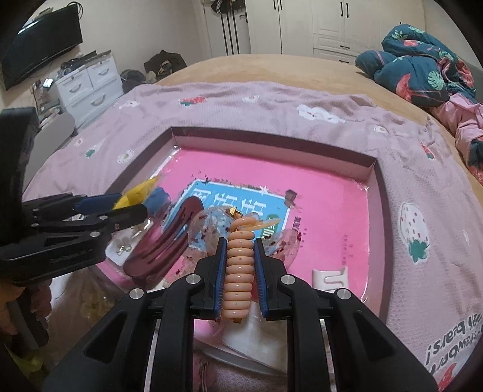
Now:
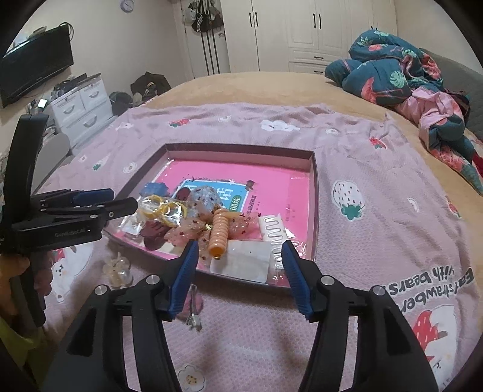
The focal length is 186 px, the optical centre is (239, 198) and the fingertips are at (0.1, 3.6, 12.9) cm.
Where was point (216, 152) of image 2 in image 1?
[240, 142]
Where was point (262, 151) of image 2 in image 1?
[304, 147]
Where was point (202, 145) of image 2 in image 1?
[221, 132]
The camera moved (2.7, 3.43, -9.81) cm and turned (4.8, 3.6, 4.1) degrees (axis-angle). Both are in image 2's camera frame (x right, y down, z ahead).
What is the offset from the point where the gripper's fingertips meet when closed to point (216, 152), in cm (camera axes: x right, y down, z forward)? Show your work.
In image 1: (240, 142)
Lens distortion: small
Without the rotation = (240, 142) rotated by (-4.8, -3.6, -4.1) degrees = (225, 159)
Disparity in x = 225 - 216 = 9 px, too small to triangulate
Depth by eye ≈ 34.8 cm
Right of the camera ≈ -4.5 cm
Down from the camera ≈ -8.8 cm
Offset = (right, down, depth) - fingertips = (-4.5, -8.8, 34.8) - (0.1, 3.6, 12.9) = (-4.6, -12.4, 21.9) cm
Between the fingers? no
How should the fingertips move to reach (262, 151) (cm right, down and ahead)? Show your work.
In image 1: (304, 147)
Lens distortion: too large to triangulate
Depth by eye ≈ 32.0 cm
Right of the camera ≈ 4.0 cm
Down from the camera ≈ -8.3 cm
Offset = (right, down, depth) - fingertips = (4.0, -8.3, 32.0) - (0.1, 3.6, 12.9) = (3.9, -11.9, 19.1) cm
Between the fingers? no
